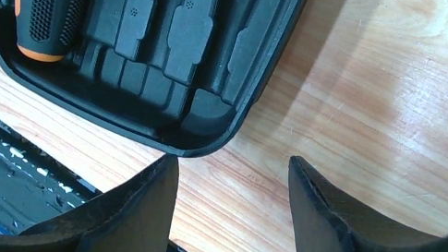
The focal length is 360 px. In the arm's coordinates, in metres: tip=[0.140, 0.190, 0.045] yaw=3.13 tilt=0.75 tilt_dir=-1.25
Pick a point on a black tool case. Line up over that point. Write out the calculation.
Black tool case: pixel (173, 57)
Going straight down, the gripper lands at: (254, 144)
Gap right in the picture ~ -0.030 m
Gap up in the picture ~ 0.044 m
Picture right, in the arm's axes = (cos(yaw), sin(yaw)) = (cos(3.13), sin(3.13)) = (-1.000, 0.012)
Picture up, in the arm's axes = (-sin(yaw), cos(yaw)) = (-0.012, -1.000)
Move = gap right * picture right + gap up * picture up = -0.030 * (-1.000, 0.012) + 0.044 * (-0.012, -1.000) = (0.029, -0.044) m
Goal = tip + move = (0.140, 0.190) + (0.029, -0.044) = (0.169, 0.146) m
Length of the move = sqrt(0.029**2 + (-0.044)**2) = 0.053 m
Lined up already (within 0.02 m)? 0.053 >= 0.02, so no
